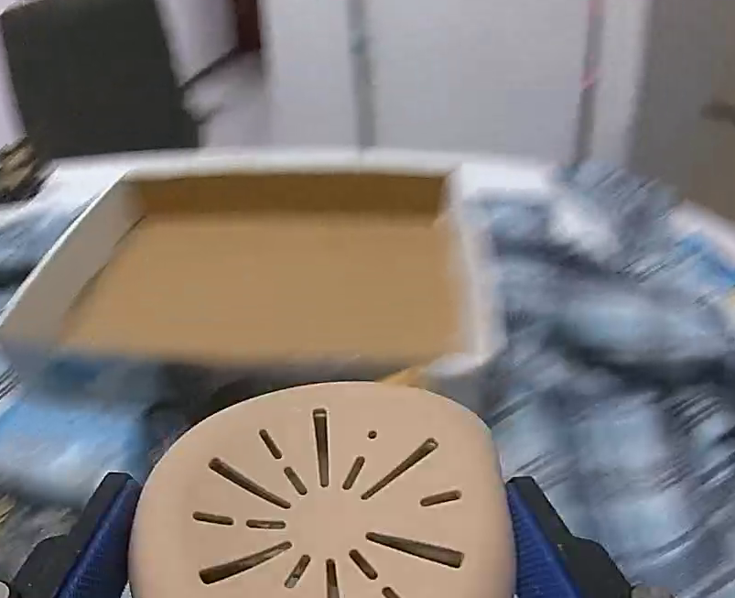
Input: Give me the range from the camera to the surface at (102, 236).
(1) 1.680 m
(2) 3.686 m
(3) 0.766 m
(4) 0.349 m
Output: 4
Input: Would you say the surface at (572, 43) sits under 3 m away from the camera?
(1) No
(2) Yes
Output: 2
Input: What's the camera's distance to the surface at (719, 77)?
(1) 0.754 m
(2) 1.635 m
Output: 1
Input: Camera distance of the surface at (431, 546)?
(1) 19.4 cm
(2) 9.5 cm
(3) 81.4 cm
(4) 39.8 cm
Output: 2
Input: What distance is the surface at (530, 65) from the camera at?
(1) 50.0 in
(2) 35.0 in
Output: 1
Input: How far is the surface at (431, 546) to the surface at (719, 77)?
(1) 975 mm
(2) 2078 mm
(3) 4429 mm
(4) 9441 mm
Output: 1
